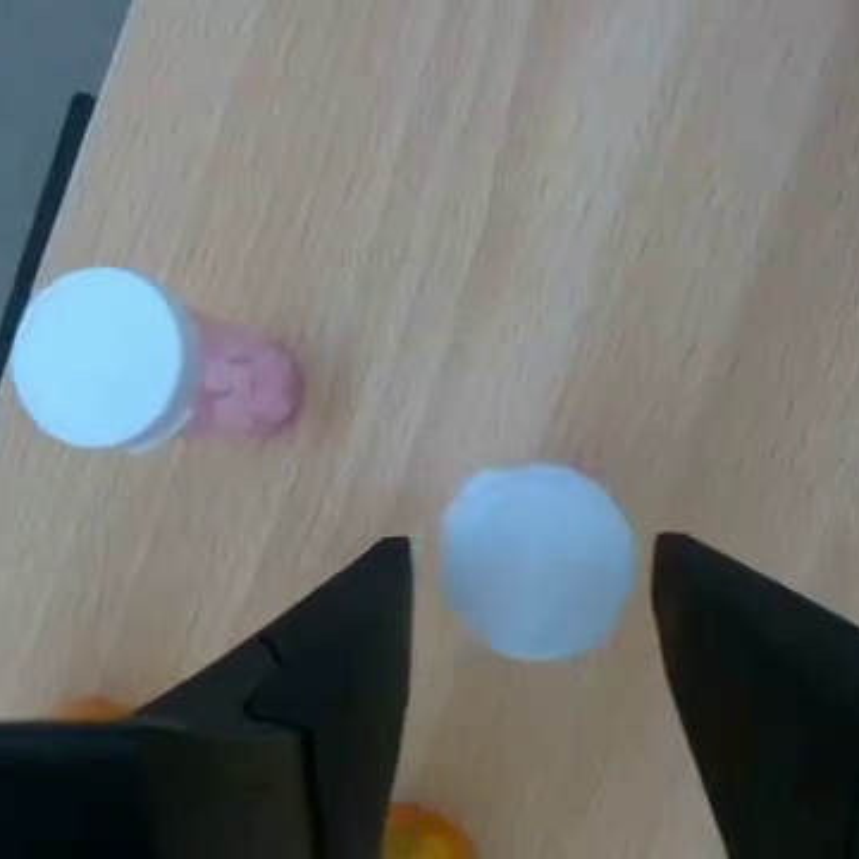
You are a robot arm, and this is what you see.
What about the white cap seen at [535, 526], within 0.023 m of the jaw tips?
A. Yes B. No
A
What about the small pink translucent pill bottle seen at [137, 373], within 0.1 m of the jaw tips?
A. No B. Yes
B
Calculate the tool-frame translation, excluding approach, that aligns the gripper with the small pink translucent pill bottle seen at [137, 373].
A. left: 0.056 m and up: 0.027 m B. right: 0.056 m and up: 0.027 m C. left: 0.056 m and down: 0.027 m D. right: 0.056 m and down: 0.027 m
A
